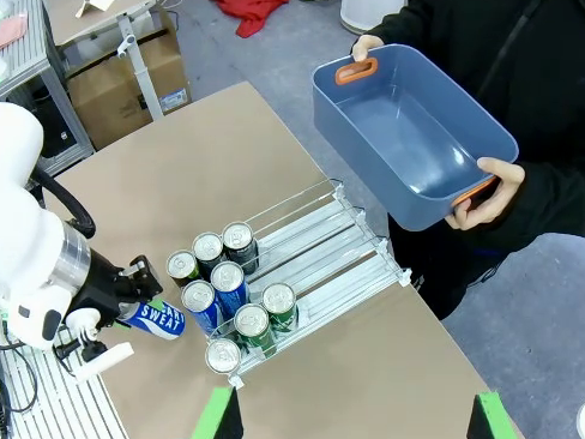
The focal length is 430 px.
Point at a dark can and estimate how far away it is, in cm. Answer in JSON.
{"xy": [241, 245], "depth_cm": 68.9}
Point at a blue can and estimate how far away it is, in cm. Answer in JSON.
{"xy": [198, 296], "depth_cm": 62.9}
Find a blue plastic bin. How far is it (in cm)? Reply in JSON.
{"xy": [403, 125], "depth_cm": 65.6}
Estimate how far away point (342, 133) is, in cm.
57.7
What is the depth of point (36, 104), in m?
1.535
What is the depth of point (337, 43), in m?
2.366
